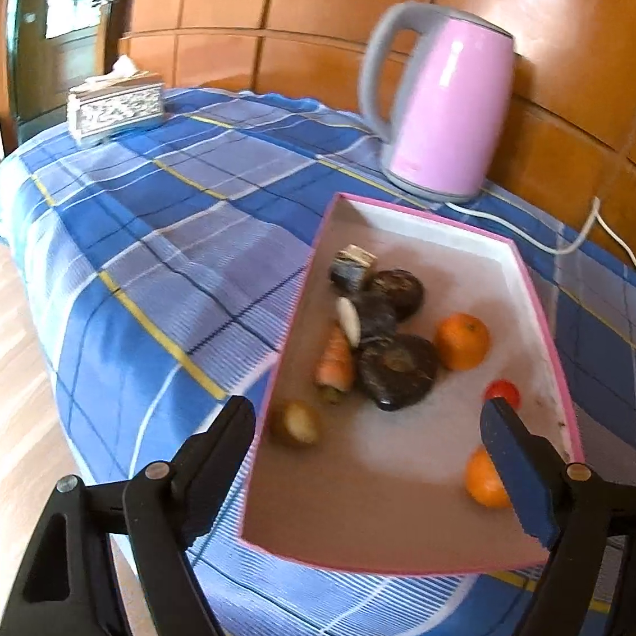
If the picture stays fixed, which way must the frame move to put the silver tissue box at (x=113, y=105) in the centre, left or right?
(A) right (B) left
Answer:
(B)
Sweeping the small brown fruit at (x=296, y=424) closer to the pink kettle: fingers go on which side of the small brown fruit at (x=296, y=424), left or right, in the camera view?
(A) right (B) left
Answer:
(B)
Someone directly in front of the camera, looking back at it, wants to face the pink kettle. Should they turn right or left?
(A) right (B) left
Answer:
(B)
